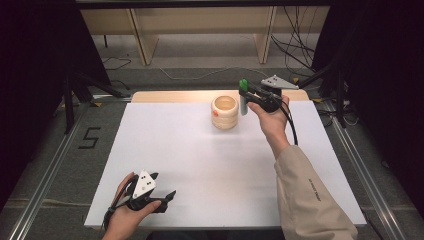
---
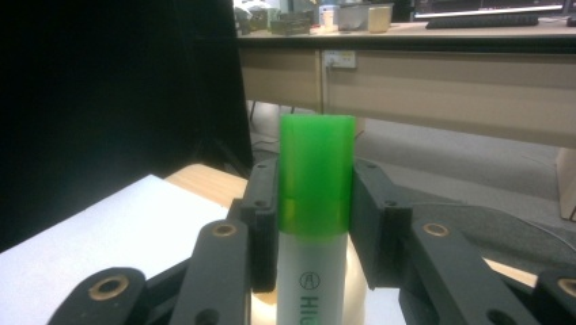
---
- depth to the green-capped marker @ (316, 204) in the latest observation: 9.2cm
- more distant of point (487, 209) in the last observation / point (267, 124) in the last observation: point (267, 124) in the last observation
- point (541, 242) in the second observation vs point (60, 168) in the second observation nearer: point (60, 168) in the second observation
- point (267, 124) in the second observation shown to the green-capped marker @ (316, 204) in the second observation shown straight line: 252.5cm
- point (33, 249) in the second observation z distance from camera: 40.2cm
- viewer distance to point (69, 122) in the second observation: 68.4cm
